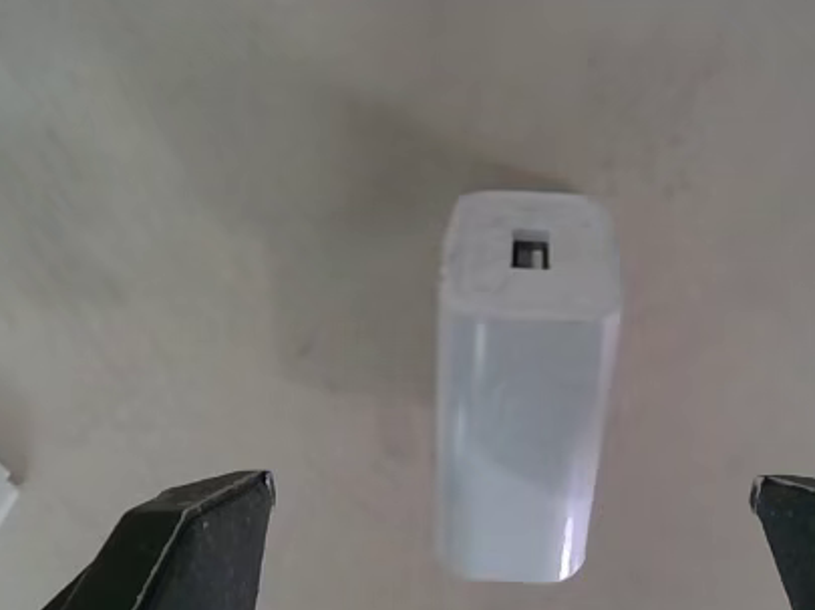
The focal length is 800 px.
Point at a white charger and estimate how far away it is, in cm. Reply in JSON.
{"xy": [524, 385], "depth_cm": 9.7}
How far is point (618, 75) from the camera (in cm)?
10.5
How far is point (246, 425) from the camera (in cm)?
15.1
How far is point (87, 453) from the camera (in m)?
0.157
